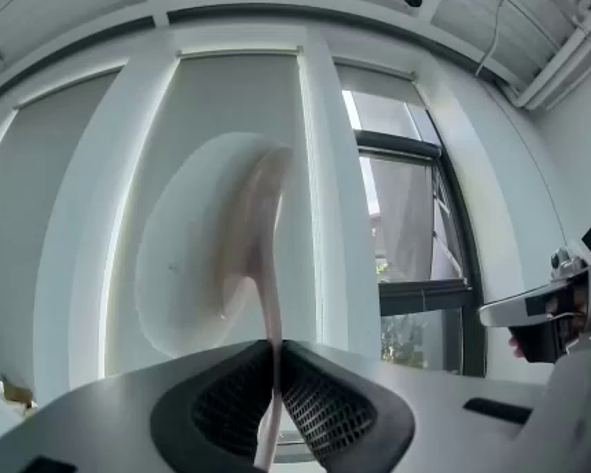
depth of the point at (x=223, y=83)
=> ~1039 millimetres
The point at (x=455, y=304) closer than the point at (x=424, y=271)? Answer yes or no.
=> Yes
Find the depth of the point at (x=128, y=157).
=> ~776 millimetres
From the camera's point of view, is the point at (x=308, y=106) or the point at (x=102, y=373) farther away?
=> The point at (x=308, y=106)
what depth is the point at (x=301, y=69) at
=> ~1141 millimetres
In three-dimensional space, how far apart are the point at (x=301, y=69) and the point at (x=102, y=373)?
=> ~1920 millimetres
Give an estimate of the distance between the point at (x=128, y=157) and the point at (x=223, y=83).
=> ~704 millimetres
